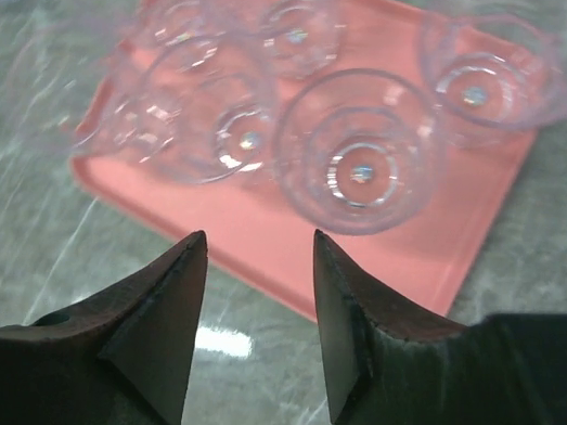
How much further along its pointing direction must the tool tip go to reach the level of the salmon-pink tray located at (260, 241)? Answer: 0.087m
